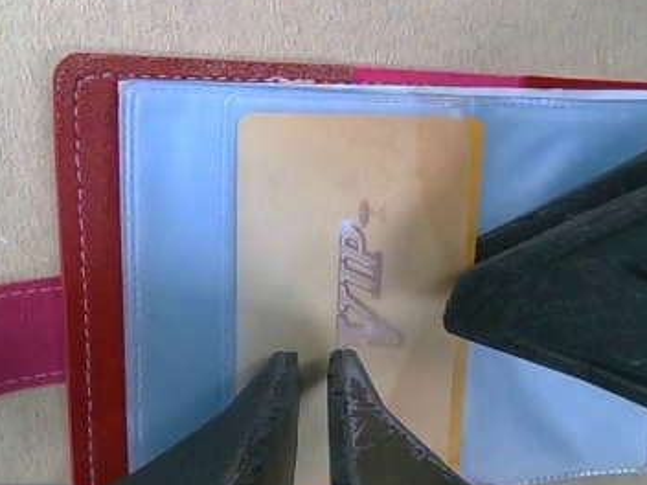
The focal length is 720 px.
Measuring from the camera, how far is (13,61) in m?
0.130

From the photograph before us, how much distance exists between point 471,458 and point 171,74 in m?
0.115

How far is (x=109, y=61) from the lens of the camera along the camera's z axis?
0.135 m

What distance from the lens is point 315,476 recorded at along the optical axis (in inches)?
6.41

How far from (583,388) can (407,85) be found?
3.69 inches

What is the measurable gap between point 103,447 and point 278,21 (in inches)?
3.66

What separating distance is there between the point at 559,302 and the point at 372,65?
0.208 ft

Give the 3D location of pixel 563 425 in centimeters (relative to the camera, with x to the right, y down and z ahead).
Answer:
(6.3, 4.8, 18.6)

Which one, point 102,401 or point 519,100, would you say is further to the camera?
point 519,100

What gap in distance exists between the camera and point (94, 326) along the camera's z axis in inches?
5.52

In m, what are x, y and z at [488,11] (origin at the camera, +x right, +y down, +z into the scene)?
(0.038, -0.053, 0.162)

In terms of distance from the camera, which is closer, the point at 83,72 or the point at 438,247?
the point at 83,72

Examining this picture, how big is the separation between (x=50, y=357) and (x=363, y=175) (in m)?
0.072

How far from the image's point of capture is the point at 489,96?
0.531 ft

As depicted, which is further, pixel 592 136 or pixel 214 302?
pixel 592 136

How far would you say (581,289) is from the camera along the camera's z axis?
0.133 meters

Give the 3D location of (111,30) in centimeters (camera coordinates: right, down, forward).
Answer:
(-4.0, -4.0, 13.5)

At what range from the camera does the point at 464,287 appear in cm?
14.1

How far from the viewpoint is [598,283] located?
132mm

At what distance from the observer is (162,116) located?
138mm
